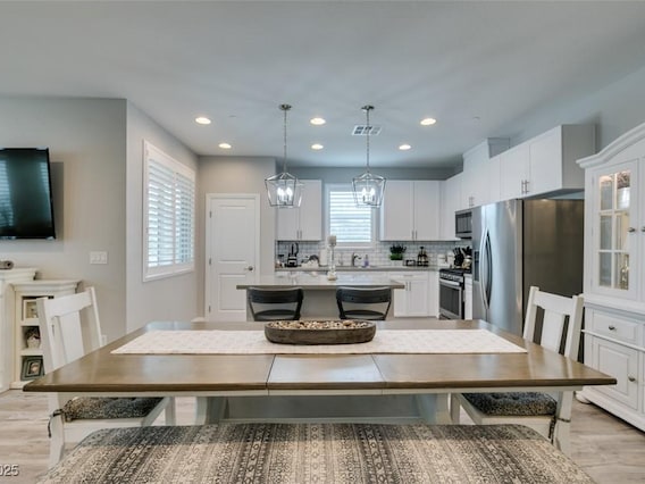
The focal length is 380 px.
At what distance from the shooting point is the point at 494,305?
396cm

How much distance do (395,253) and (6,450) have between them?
544 cm

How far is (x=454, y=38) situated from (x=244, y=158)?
3.95 metres

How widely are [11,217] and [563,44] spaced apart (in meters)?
4.64

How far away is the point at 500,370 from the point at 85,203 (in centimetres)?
366

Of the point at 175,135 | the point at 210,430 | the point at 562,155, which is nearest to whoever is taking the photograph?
the point at 210,430

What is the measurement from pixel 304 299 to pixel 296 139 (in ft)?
7.47

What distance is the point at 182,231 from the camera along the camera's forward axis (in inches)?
203

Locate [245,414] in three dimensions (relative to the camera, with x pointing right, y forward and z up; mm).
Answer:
(-409, 2024, -916)

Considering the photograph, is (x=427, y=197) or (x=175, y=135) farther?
(x=427, y=197)

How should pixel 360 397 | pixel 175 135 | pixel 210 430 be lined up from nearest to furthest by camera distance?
pixel 210 430, pixel 360 397, pixel 175 135

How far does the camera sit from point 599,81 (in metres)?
3.12

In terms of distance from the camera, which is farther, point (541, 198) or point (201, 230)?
point (201, 230)

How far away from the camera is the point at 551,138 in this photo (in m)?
3.53

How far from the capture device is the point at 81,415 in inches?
60.8

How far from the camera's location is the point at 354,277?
4134mm

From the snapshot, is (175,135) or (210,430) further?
(175,135)

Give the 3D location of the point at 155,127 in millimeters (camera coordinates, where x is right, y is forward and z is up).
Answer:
(-1845, 4169, 1256)

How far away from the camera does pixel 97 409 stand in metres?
1.58

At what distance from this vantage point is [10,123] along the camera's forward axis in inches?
137

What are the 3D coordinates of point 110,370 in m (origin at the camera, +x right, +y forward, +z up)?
(-0.75, 1.35, -0.46)

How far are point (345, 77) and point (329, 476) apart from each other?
2.79m

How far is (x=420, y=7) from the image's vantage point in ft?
7.08
